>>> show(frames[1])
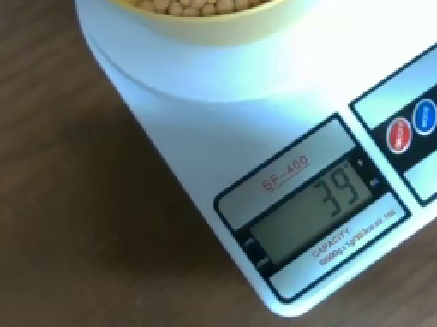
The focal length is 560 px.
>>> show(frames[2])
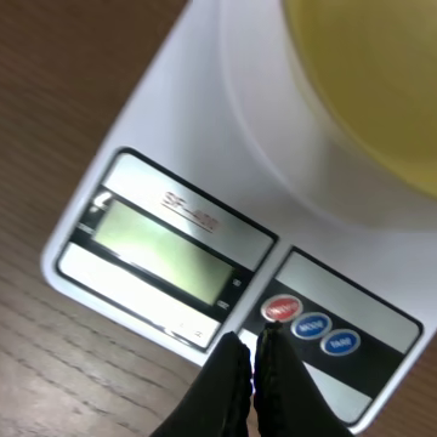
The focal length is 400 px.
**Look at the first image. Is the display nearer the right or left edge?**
Right

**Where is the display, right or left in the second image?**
Left

